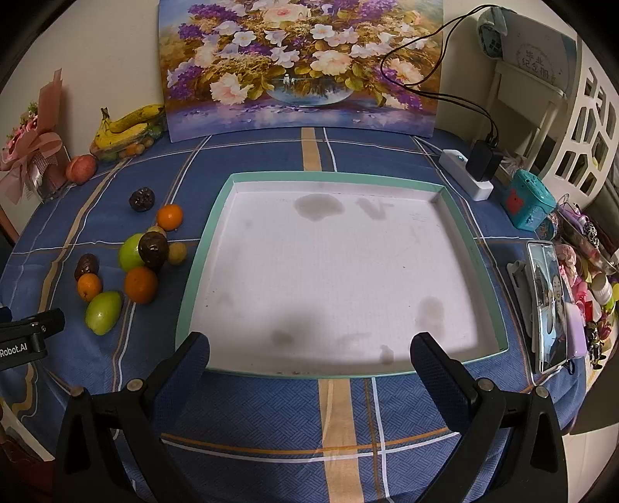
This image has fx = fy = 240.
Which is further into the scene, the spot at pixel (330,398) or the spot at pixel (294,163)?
The spot at pixel (294,163).
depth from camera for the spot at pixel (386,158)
Approximately 0.354 m.
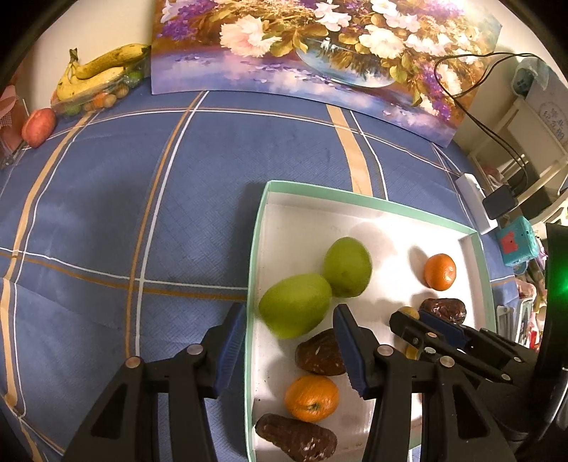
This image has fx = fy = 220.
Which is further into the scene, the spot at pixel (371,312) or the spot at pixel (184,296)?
The spot at pixel (371,312).
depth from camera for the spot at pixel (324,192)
Approximately 0.182 m.
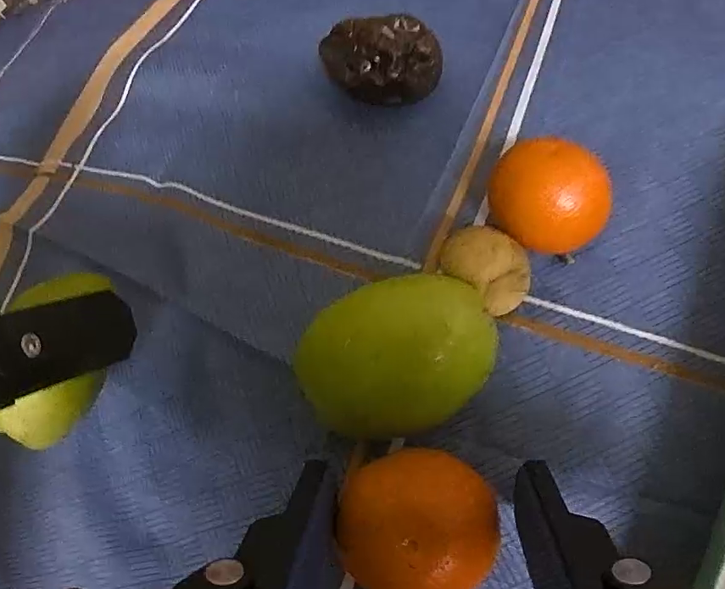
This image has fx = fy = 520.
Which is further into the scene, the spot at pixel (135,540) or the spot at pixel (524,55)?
The spot at pixel (524,55).
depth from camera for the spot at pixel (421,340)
Approximately 0.112 m.
